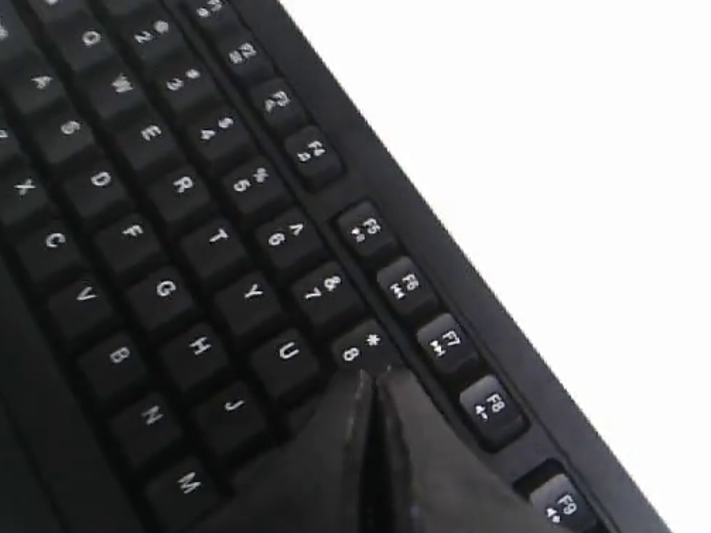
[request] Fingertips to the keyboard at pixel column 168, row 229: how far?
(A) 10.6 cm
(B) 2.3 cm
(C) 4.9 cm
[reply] A
